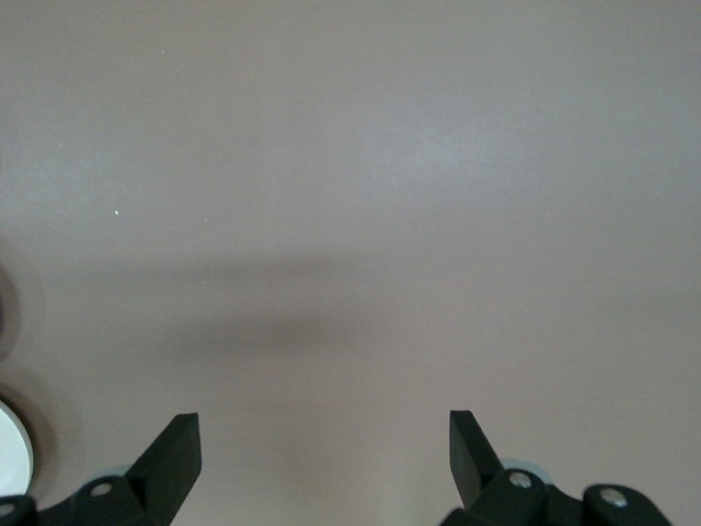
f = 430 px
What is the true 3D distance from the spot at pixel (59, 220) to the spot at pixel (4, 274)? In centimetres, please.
11.0 centimetres or so.
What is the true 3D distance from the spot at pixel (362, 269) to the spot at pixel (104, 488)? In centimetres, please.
45.9 centimetres or so.
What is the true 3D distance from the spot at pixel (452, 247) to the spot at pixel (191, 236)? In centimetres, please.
34.0 centimetres or so.
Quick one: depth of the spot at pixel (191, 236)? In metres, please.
Approximately 0.553 metres.
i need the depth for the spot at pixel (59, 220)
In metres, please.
0.554 metres.
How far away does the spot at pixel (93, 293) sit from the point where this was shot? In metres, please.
Its depth is about 0.568 metres.
